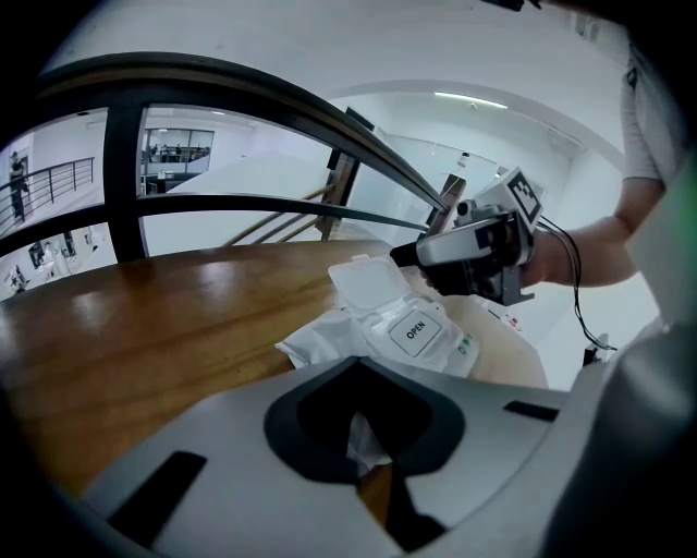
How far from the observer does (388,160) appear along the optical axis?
0.448 m

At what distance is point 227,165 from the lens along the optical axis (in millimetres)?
1140

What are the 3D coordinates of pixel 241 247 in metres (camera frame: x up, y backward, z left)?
(0.047, -0.232, 0.176)

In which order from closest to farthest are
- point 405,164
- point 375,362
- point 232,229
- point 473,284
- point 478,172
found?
point 375,362, point 473,284, point 405,164, point 232,229, point 478,172

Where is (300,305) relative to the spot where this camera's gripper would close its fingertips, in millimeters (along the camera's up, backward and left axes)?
(21, -69, 66)

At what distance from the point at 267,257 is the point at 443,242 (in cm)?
23.3

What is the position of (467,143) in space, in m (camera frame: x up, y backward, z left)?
(2.548, -2.183, -2.208)

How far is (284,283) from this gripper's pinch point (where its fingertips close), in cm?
13.6

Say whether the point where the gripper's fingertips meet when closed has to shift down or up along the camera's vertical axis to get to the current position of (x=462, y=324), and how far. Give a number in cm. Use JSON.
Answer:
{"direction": "down", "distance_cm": 3.2}

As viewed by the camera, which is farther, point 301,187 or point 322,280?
point 301,187

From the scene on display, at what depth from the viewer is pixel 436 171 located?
8.965 feet

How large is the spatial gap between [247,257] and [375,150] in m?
0.432

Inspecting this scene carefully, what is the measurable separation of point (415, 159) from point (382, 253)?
3719 mm

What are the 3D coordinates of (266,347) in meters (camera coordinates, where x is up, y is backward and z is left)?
(-0.060, -0.125, 0.072)

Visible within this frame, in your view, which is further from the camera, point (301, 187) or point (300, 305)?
point (301, 187)

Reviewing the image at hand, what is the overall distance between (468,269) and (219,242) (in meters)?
1.998

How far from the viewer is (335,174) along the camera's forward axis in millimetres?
1976

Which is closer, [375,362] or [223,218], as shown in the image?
[375,362]

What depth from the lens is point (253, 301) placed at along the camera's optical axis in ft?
0.521

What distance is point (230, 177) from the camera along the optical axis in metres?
1.214

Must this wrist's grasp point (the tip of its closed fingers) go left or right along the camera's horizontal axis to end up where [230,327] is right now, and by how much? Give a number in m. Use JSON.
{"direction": "left", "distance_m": 0.116}

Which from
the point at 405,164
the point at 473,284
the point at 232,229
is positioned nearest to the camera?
the point at 473,284

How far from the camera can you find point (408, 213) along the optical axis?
3.309m

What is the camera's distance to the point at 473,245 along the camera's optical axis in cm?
12.9

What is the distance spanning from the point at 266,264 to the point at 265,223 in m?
1.794

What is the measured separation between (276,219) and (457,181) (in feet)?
6.201

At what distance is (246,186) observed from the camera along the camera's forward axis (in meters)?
1.369
